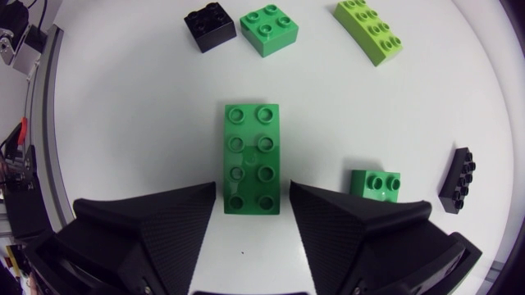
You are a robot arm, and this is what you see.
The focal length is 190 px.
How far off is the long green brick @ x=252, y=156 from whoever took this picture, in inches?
4.0 inches or so.

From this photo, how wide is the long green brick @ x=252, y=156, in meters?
Something like 0.031 meters.

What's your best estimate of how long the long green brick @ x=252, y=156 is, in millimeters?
I make the long green brick @ x=252, y=156 about 62 millimeters.

